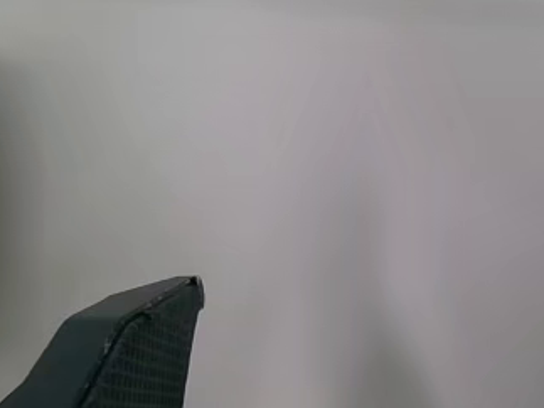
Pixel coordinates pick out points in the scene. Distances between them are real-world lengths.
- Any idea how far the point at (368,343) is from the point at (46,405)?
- Approximately 11.2 centimeters.
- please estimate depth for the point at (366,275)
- The camera is 17.9 centimeters from the point at (366,275).
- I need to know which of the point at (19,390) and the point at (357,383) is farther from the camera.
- I'd go with the point at (357,383).
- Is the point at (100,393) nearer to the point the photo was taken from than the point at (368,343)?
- yes
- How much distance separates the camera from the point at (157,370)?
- Its depth is about 8.3 centimeters.
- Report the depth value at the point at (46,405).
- It's about 6.5 centimeters away.
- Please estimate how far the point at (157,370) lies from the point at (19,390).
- ~1.9 centimeters
